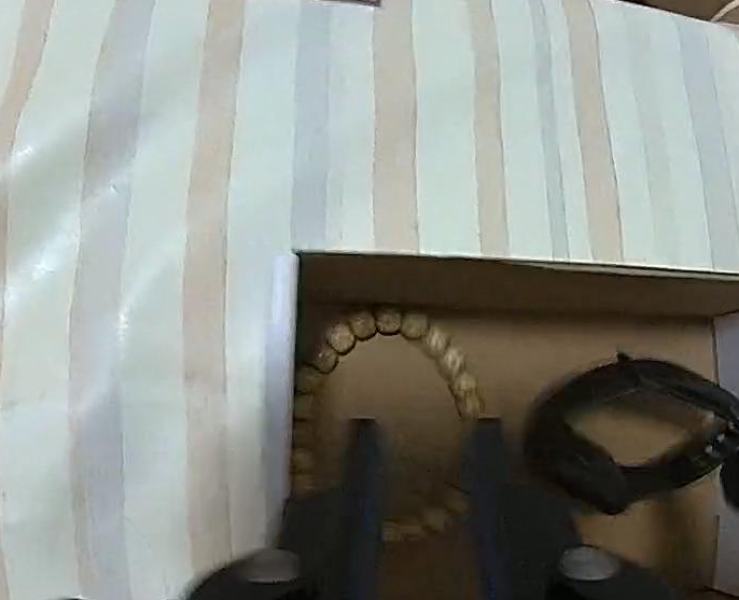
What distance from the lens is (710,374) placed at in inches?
9.10

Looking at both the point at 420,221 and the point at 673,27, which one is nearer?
the point at 420,221

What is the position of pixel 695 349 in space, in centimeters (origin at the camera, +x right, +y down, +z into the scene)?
(12.4, 2.0, 23.1)

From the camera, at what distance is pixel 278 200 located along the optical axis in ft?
0.712

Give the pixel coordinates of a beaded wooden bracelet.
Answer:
(400, 337)

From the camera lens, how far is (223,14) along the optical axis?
223 mm

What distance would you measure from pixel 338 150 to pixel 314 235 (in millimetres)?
32

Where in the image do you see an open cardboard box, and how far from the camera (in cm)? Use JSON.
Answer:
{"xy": [518, 278], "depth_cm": 17.2}

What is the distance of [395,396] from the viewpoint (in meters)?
0.212

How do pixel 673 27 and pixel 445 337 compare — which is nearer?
pixel 445 337

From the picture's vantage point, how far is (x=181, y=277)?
0.683 ft

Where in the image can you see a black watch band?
[637, 429]

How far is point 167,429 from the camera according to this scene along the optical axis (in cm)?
20.1

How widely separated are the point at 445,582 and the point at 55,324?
153mm

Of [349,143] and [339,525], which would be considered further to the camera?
[349,143]

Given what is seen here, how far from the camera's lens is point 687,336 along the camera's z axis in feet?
0.758

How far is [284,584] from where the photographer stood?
76 mm

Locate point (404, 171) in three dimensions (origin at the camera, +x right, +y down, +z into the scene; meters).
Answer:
(0.012, -0.044, 0.226)

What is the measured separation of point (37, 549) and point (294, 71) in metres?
0.187
